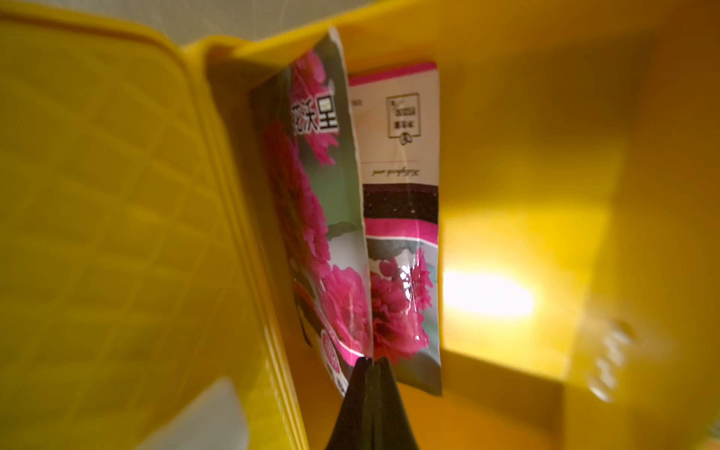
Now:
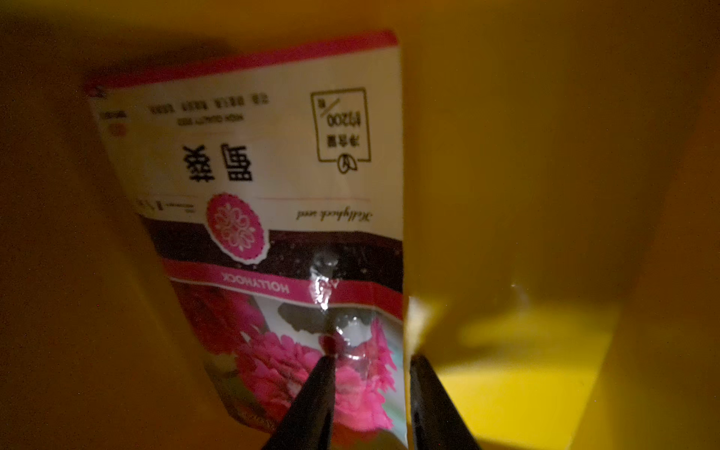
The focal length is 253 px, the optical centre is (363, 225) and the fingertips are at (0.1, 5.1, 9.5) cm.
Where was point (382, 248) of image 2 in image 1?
[425, 193]
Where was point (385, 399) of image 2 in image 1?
[424, 317]
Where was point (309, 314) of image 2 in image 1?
[375, 244]
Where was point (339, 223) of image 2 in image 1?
[398, 178]
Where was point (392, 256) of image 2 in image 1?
[431, 198]
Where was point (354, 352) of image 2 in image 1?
[404, 278]
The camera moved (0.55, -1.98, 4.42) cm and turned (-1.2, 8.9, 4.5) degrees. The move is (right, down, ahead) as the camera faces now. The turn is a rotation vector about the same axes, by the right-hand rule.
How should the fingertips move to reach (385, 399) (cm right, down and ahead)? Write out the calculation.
Same point in image 1: (424, 317)
Lens distortion: small
With the camera's turn undone = (424, 317) rotated by (1.2, -8.9, -4.5) degrees = (390, 305)
Parallax in y = 305 - 399 = -94 px
Pixels from centre = 305 - 225 = 80 px
Depth = (focal length × move down - pixels from centre × move ahead) / parallax = (253 × (-1.98) - 80 × 4.42) / (-94) = (-500.94 - 353.6) / (-94) = -854.54 / (-94) = 9.1 cm
Right of the camera ≈ 0.8 cm
Down from the camera ≈ 5.8 cm
Offset = (right, down, depth) - fingertips = (0.8, 5.8, 9.1) - (0.1, 5.1, 9.5) = (0.7, 0.7, -0.4) cm
Between the fingers? yes
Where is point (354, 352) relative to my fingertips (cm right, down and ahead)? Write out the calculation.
Same point in image 1: (404, 278)
Lens distortion: small
With the camera's turn undone = (404, 278) rotated by (1.2, -8.9, -4.5) degrees = (368, 270)
Parallax in y = 270 - 352 = -82 px
Pixels from centre = 270 - 225 = 45 px
Depth = (focal length × move down - pixels from centre × move ahead) / parallax = (253 × (-1.98) - 45 × 4.42) / (-82) = (-500.94 - 198.9) / (-82) = -699.84 / (-82) = 8.5 cm
Right of the camera ≈ -0.3 cm
Down from the camera ≈ 4.0 cm
Offset = (right, down, depth) - fingertips = (-0.3, 4.0, 8.5) - (0.1, 5.1, 9.5) = (-0.4, -1.1, -1.0) cm
Between the fingers? maybe
